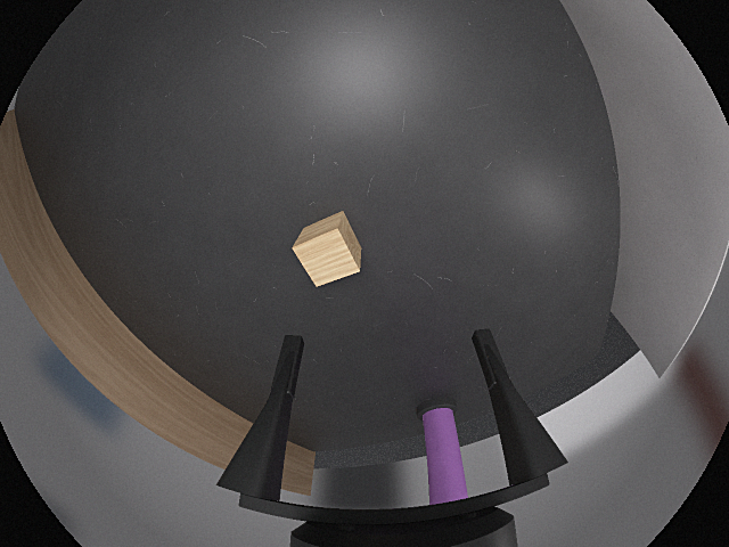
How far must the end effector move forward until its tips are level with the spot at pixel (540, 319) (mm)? Around 138 millimeters forward.
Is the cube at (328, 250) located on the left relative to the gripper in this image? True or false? True
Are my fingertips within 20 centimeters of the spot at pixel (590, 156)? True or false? False
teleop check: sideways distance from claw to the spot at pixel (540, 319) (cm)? Best guess: 27.2 centimeters right.
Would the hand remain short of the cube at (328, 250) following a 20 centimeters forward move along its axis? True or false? False
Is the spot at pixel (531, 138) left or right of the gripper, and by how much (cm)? 15.9 centimeters right to line up with the spot at pixel (531, 138).
